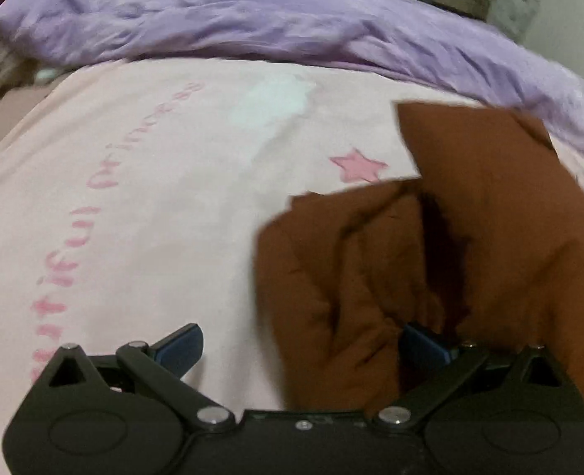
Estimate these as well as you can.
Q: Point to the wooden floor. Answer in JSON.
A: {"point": null}
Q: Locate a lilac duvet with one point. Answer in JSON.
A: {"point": [256, 21]}
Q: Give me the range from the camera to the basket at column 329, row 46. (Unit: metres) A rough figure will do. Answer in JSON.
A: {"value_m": null}
